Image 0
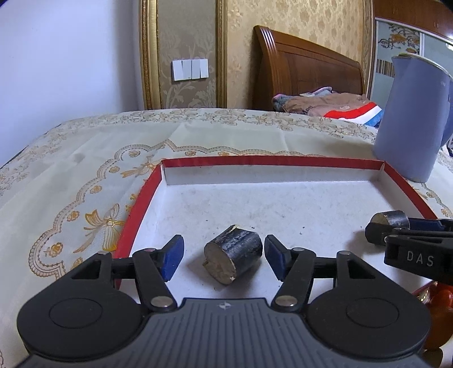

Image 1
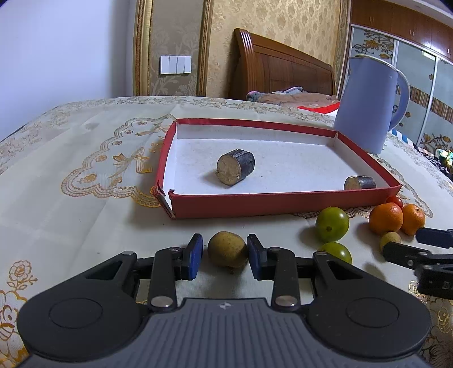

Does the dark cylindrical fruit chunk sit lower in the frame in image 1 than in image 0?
No

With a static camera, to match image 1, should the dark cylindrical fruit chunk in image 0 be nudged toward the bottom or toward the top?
Toward the top

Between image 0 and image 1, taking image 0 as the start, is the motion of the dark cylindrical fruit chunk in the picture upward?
Yes

